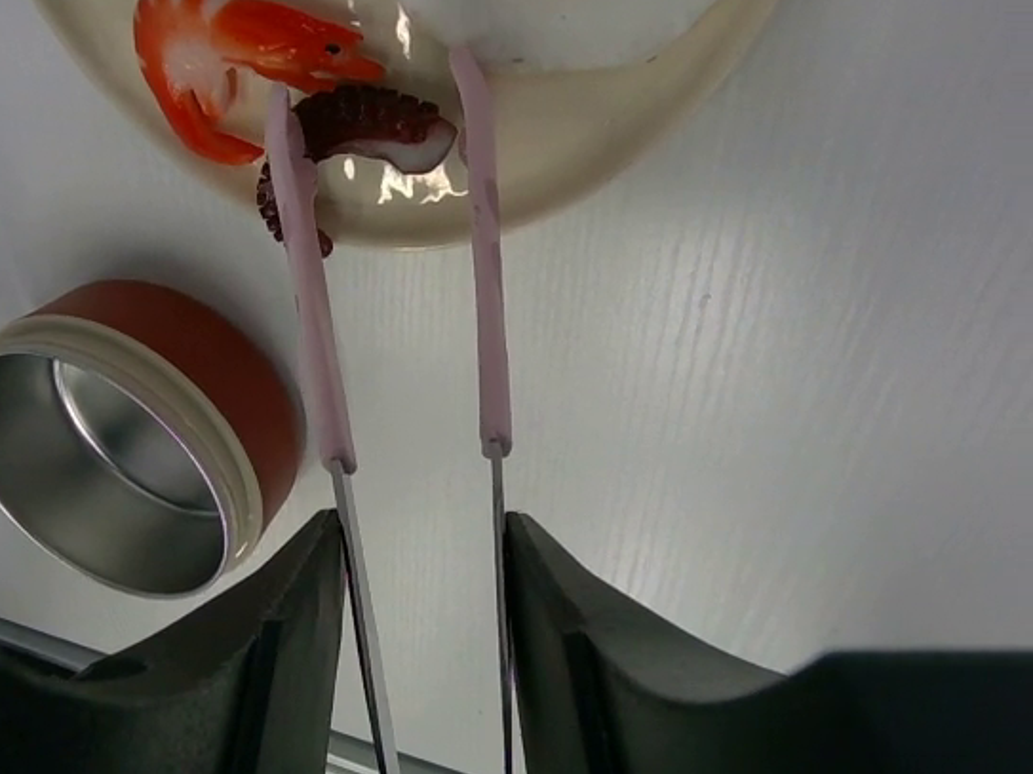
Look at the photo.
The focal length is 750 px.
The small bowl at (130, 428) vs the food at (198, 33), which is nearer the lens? Should be the food.
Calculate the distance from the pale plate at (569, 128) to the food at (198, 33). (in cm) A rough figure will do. They're about 10cm apart.
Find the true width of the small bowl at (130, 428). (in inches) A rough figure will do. 4in, roughly.
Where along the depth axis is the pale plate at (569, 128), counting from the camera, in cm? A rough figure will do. Maybe 19cm.
